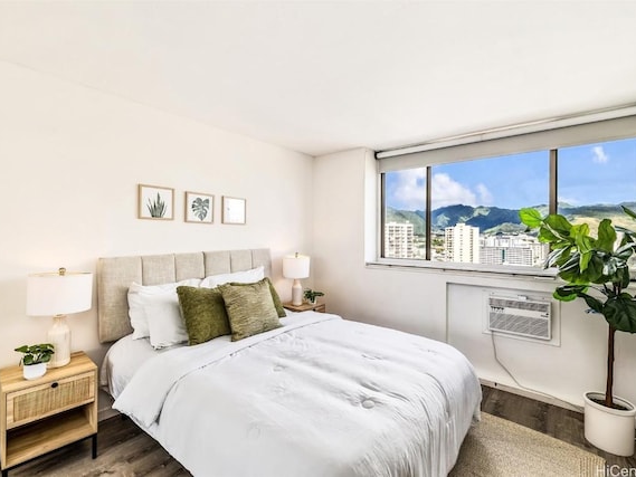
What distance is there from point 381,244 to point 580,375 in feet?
7.52

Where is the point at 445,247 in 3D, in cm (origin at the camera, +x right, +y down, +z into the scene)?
(145, 10, 349)

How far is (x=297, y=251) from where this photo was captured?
4.04 meters

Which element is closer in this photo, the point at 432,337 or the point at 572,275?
the point at 572,275

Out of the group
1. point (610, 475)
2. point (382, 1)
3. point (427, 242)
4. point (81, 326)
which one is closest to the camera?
point (382, 1)

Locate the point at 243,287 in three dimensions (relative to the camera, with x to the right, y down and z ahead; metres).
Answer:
(-0.60, 0.40, 2.55)

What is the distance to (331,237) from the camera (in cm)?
404

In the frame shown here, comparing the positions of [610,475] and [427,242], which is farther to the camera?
[427,242]

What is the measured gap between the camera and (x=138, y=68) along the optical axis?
206cm

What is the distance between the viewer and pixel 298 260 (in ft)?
11.6

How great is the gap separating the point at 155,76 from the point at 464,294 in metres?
3.19

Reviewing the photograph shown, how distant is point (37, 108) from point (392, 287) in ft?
10.9

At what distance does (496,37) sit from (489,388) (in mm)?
2859

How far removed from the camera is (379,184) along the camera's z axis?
3984 millimetres

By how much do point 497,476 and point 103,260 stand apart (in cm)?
295

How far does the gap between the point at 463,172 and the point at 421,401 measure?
262cm

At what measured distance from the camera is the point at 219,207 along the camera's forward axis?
126 inches

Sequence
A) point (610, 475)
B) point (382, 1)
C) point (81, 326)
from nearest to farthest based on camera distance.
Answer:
point (382, 1)
point (610, 475)
point (81, 326)

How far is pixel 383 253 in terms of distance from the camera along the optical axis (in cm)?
403

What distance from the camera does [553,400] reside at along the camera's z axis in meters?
2.60

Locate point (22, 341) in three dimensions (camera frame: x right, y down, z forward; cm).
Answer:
(-191, 67, 211)

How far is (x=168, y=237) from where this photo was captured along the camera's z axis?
9.23 ft

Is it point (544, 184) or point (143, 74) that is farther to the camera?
point (544, 184)
